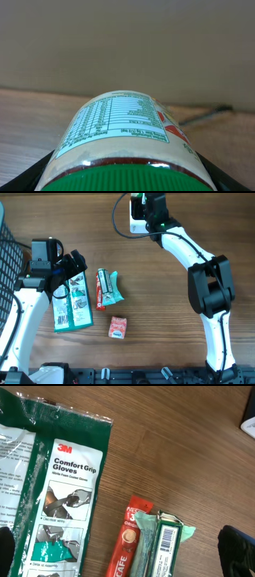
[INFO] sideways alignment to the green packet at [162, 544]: Right 4.6 centimeters.
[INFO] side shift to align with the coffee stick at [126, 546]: Right 1.2 centimeters.
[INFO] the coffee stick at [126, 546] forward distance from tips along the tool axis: 10.9 centimeters.
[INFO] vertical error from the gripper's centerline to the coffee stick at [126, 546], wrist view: Down 12.7 centimeters.
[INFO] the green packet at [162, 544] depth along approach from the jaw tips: 7.5 centimeters.
